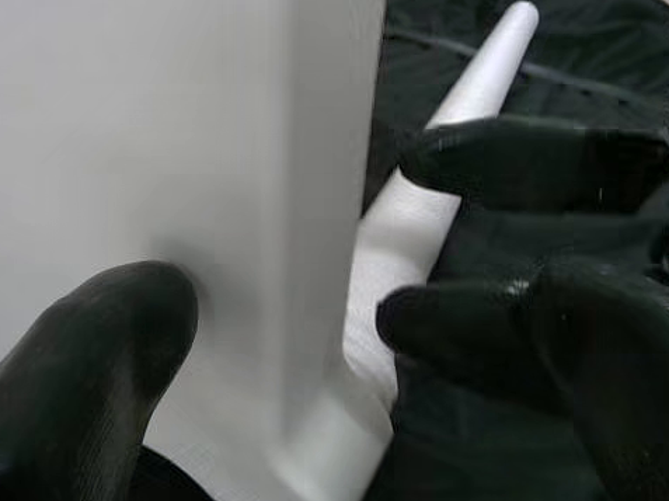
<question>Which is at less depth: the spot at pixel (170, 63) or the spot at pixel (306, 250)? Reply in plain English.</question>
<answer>The spot at pixel (170, 63), I think.</answer>
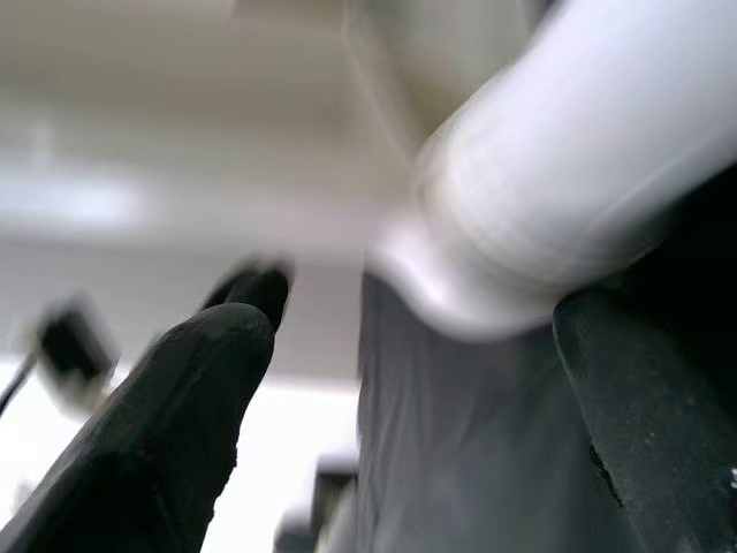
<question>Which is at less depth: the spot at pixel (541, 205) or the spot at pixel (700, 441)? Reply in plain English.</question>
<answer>The spot at pixel (700, 441), I think.</answer>
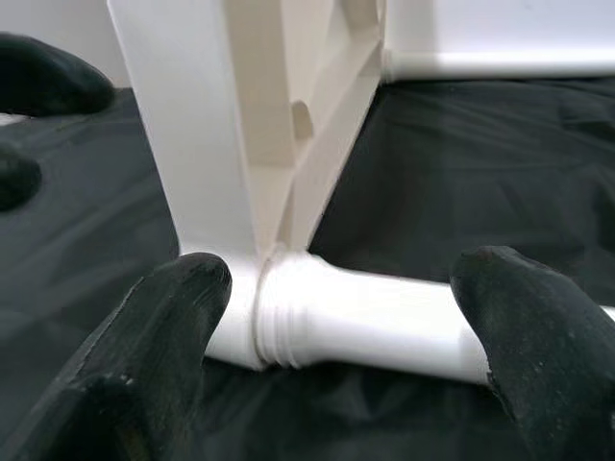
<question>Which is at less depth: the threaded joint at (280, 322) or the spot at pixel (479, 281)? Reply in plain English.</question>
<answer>The spot at pixel (479, 281), I think.</answer>
